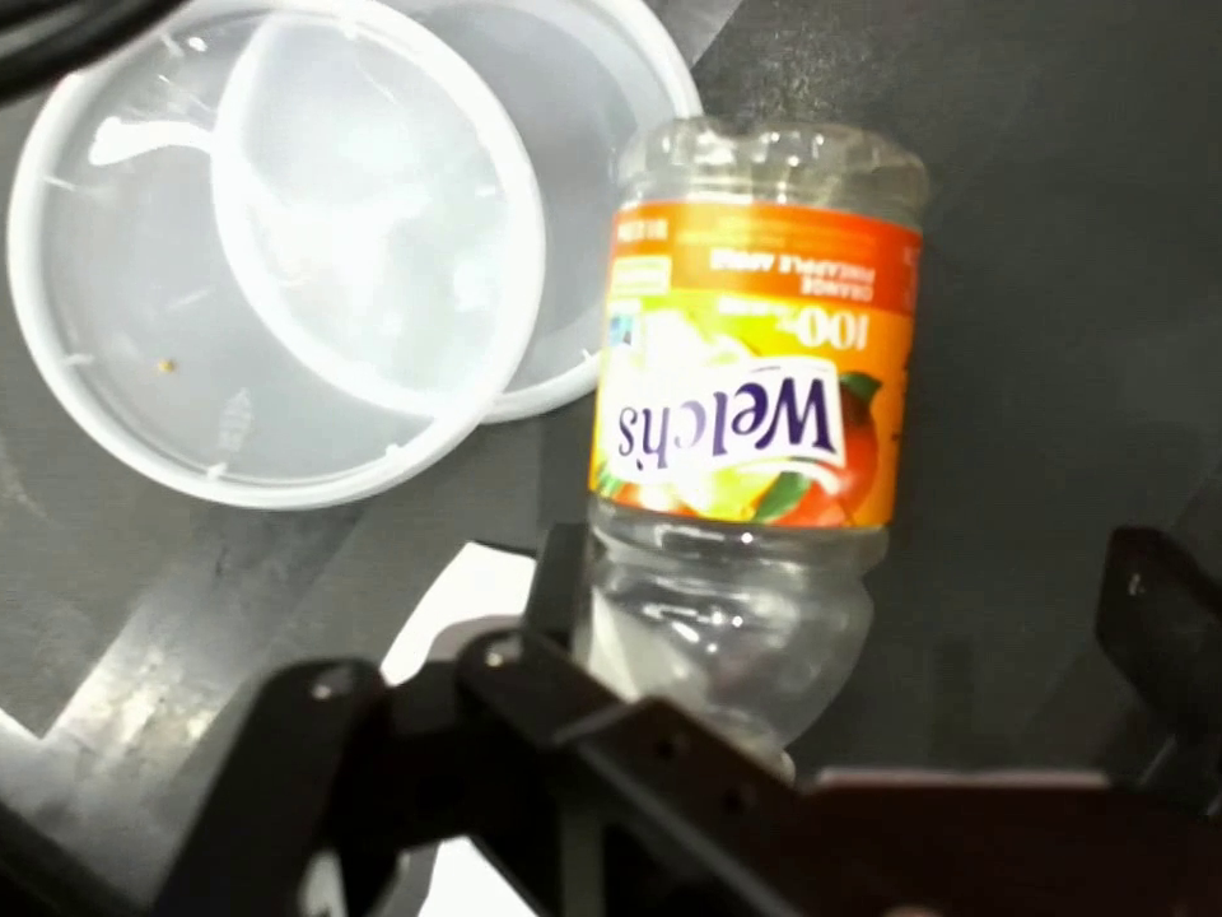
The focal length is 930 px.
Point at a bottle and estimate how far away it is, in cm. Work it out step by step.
Location: (765, 246)
Edge pixels: (596, 423), (897, 455)
Apparent span = √((897 - 596)² + (455 - 423)²) = 303 px
Actual span ≈ 5.7 cm
Depth = focal length · actual span / apparent span = 930 · 5.7 / 303 = 17.5 cm
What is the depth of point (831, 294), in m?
0.163
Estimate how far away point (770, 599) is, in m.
0.168
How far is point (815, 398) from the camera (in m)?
0.164
